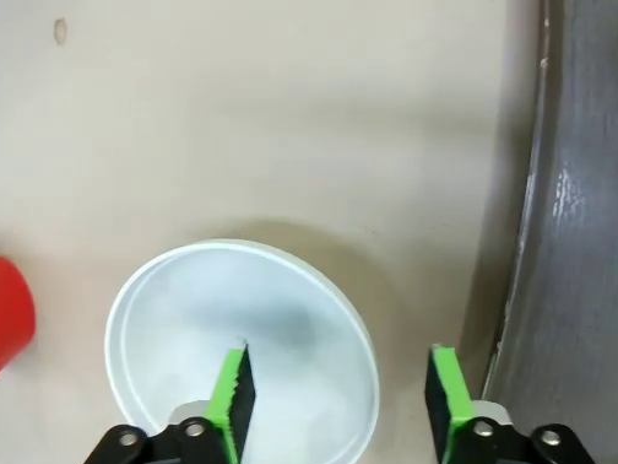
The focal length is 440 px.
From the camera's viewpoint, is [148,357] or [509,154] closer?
[509,154]

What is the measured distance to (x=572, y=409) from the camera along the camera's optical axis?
180mm

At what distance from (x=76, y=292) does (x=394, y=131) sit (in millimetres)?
187

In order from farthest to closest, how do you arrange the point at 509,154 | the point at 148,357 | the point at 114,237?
the point at 114,237
the point at 148,357
the point at 509,154

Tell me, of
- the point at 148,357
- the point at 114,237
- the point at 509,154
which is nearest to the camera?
the point at 509,154

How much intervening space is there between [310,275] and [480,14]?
12.7 centimetres

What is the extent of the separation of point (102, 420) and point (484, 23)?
297mm

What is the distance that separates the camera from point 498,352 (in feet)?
0.597

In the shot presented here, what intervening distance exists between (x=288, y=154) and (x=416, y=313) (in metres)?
0.088

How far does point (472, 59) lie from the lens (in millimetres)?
165

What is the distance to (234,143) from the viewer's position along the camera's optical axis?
7.54 inches

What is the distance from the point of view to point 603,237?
16.4 centimetres

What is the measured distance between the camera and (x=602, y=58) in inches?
5.91

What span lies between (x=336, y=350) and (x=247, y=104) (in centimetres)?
11.5

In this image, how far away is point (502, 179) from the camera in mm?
171

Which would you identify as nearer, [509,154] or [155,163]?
[509,154]

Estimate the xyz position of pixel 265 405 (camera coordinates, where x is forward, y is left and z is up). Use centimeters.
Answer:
(21.1, 2.2, -8.7)

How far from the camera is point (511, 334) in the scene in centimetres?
17.9

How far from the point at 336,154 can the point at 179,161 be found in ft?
0.238

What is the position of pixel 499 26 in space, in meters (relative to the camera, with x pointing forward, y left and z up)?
(0.159, -0.078, 0.086)

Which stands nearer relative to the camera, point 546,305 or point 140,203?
point 546,305

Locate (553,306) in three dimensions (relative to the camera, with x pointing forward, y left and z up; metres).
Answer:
(0.173, -0.107, -0.032)

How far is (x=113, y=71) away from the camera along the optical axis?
0.646 feet
